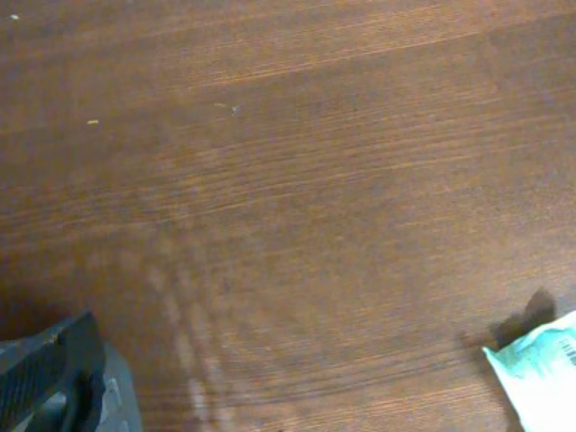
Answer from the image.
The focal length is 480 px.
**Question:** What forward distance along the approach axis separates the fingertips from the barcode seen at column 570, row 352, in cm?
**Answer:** 18.0 cm or so.

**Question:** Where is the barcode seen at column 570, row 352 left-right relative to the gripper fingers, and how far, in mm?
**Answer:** Estimate: 166 mm right.

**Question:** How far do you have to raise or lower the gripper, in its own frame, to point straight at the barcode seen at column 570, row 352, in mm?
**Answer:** Go 199 mm down.

